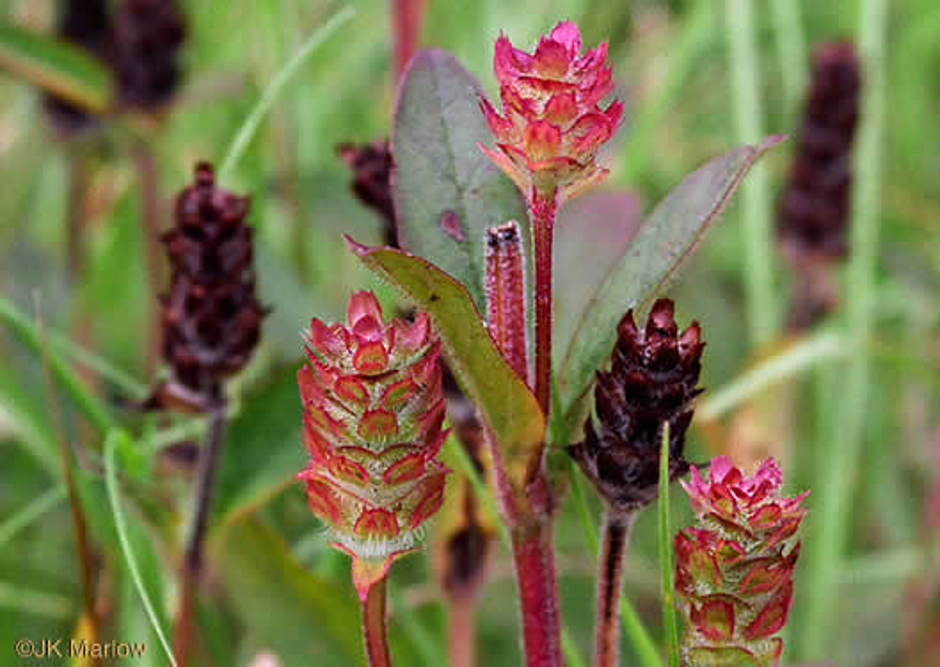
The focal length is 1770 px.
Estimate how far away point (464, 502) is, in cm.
25.0
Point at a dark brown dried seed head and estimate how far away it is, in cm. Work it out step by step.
Position in the image: (210, 287)
Opposite edges: (208, 392), (210, 166)
Size in the image = sqrt((210 - 208)^2 + (392 - 166)^2) = 226 px
Real size: about 2.9 cm
Depth = focal length * real size / size in the image = 1770 * 2.9 / 226 = 22.7 cm
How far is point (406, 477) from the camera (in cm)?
17.0
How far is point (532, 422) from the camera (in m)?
0.176
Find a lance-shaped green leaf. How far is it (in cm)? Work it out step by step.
Position in the image: (654, 262)
Opposite edges: (562, 390), (768, 137)
Size in the image = sqrt((768 - 562)^2 + (390 - 137)^2) = 326 px
Real size: about 3.5 cm
Depth = focal length * real size / size in the image = 1770 * 3.5 / 326 = 19.0 cm
